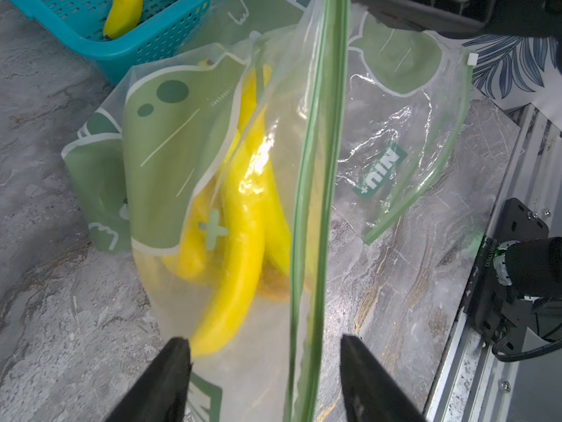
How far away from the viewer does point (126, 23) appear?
0.978ft

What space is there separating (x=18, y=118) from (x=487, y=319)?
0.554 meters

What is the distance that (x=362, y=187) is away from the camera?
0.321 meters

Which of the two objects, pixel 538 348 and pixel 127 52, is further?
pixel 538 348

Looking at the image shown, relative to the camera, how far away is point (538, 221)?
0.441m

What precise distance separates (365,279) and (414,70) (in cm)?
21.5

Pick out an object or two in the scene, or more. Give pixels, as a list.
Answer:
- zip-top bag [172,147]
- banana [244,231]

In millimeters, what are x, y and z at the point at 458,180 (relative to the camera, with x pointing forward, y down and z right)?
(428, -43, 254)

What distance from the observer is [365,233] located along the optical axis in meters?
0.352

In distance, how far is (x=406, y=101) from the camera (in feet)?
0.934

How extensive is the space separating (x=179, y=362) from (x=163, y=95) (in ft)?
0.438

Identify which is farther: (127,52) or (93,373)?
(93,373)

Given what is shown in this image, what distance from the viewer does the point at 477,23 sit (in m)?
0.113

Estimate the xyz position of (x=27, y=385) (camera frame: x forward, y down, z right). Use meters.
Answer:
(0.227, 0.128, -0.199)

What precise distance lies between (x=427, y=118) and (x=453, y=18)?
0.201 meters

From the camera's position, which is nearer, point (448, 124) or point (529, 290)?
point (448, 124)

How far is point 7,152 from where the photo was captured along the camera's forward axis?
256 mm

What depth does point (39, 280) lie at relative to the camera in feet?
0.800
